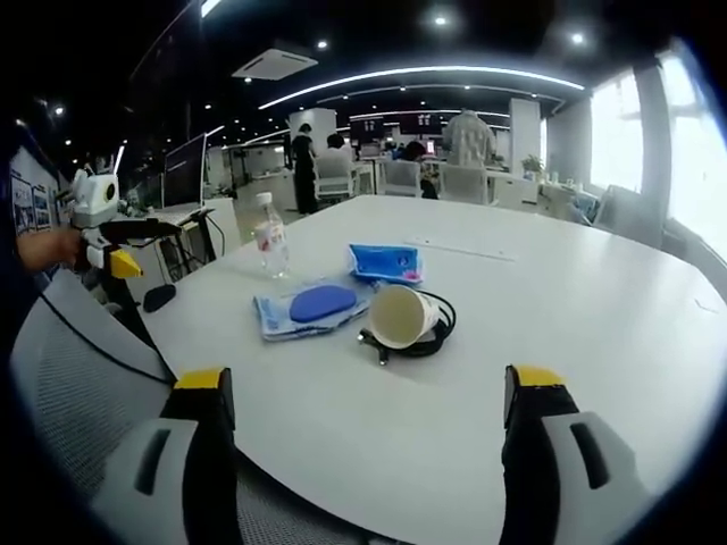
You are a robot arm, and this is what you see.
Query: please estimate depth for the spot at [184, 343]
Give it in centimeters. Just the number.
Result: 29.7
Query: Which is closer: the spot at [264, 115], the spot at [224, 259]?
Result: spot at [224, 259]
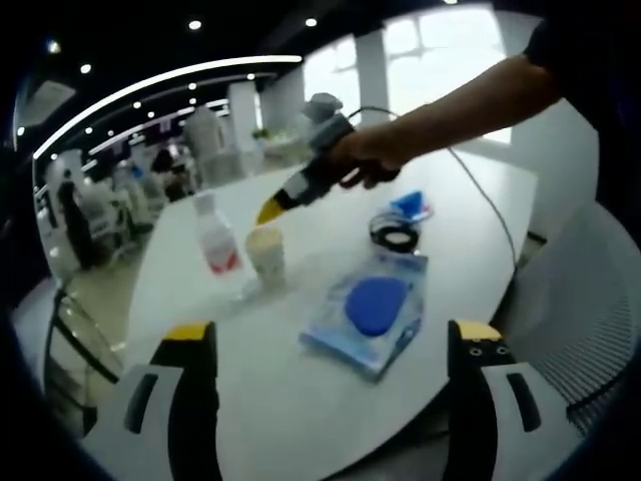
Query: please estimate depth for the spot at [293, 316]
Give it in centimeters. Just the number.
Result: 28.5
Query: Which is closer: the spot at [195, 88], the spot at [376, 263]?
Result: spot at [376, 263]
